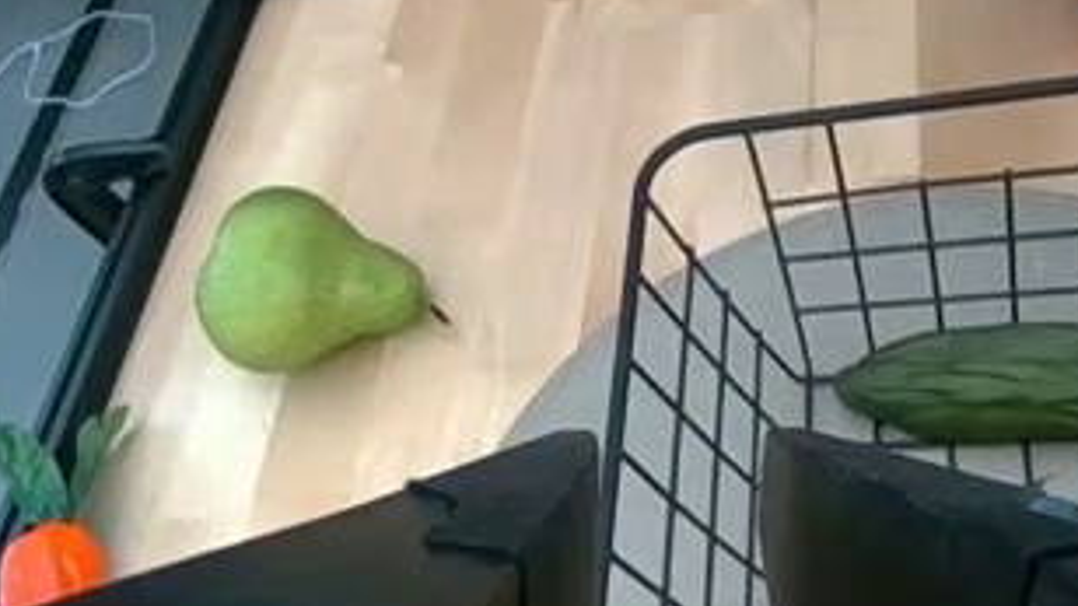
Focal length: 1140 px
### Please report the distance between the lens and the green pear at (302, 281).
50.4 centimetres

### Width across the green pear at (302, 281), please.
8.6 centimetres

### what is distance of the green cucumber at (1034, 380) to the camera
39.3 centimetres

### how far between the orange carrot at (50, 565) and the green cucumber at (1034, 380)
41.5 centimetres

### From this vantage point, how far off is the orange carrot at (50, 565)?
49.8 centimetres

